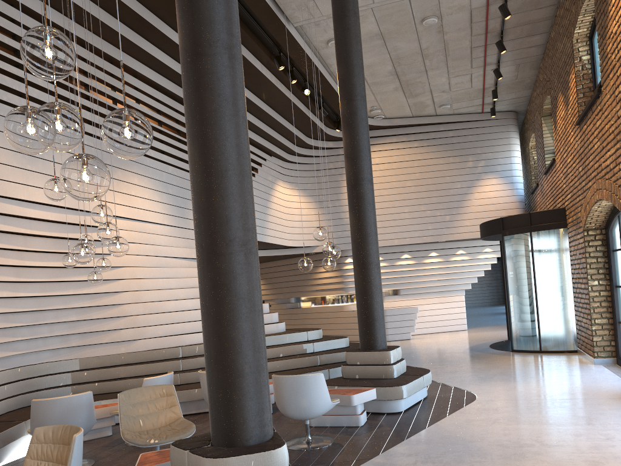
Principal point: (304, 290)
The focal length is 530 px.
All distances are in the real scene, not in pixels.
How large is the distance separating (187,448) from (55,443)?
129cm

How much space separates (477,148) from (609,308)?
24.9ft

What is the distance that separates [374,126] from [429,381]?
30.8 feet

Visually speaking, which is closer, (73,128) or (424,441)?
(73,128)

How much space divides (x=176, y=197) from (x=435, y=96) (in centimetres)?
748

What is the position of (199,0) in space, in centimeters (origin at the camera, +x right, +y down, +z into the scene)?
(-60, -167, 308)

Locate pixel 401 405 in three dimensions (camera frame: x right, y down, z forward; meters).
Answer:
(1.19, 1.40, 6.55)

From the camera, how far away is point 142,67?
848cm

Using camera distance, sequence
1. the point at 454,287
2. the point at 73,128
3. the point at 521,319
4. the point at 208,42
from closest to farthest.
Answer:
the point at 73,128 < the point at 208,42 < the point at 521,319 < the point at 454,287

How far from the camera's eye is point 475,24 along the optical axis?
9.67 meters

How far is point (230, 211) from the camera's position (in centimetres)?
309

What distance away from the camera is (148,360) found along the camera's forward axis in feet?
26.0

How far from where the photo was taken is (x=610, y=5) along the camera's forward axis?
20.4 ft

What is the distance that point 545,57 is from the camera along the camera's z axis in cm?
1103

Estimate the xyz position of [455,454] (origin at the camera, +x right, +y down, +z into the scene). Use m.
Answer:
(1.36, 1.47, 4.79)

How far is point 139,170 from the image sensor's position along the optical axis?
8.27 m

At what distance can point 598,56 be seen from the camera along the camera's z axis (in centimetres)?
806

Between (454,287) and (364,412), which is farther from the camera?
(454,287)

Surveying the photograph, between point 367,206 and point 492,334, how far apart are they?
9052mm

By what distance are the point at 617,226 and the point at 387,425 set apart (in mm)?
5036

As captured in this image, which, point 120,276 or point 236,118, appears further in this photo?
point 120,276

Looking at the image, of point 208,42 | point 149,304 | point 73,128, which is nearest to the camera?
point 73,128

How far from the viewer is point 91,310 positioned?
754 centimetres
